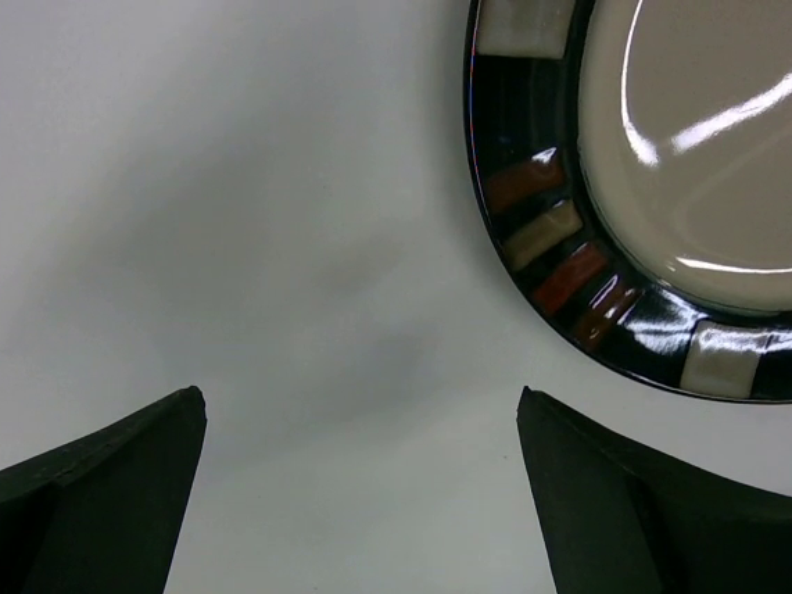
Question: I want to know the distance between the gripper fingertips and the patterned plate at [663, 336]. Use centimetres.
Answer: approximately 11.4 cm

